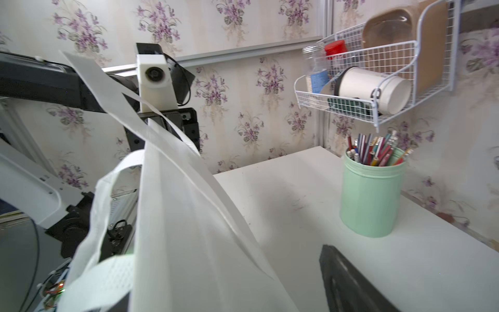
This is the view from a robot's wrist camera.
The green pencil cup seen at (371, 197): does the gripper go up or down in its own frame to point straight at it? It's down in the gripper's frame.
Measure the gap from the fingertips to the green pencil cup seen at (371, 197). 326 mm, roughly.
